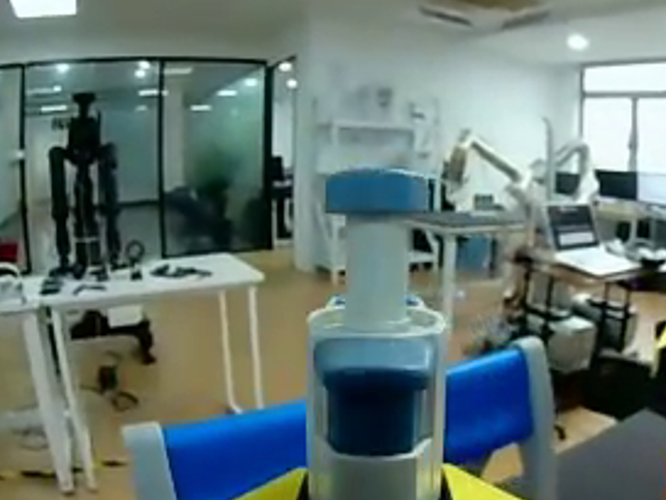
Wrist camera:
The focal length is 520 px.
The 3D distance between pixel (395, 116) and pixel (35, 474) comes to 442 centimetres.
The camera is separated from pixel (35, 474) by 171 centimetres.
The picture puts pixel (204, 243) at a depth of 598 centimetres.
